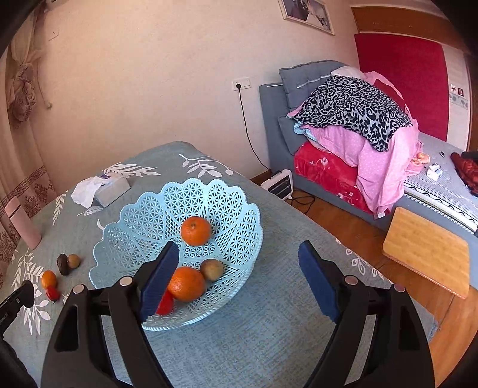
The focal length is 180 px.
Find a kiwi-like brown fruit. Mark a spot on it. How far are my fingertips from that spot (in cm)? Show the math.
Where the fingertips would meet: at (238, 246), depth: about 12.9 cm
Kiwi-like brown fruit: at (211, 269), depth: about 18.0 cm
Ahead = object depth - fingertip depth = 18.0 - 12.9 = 5.1 cm
Right of the fingertips: about -2.7 cm
Down from the fingertips: about 4.1 cm
Total distance = sqrt(ahead^2 + right^2 + down^2) = sqrt(5.1^2 + (-2.7)^2 + 4.1^2) = 7.1 cm
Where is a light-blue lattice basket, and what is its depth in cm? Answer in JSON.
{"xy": [143, 221], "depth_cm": 25.6}
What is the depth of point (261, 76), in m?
1.321
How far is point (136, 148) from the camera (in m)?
1.039
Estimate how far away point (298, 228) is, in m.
0.223
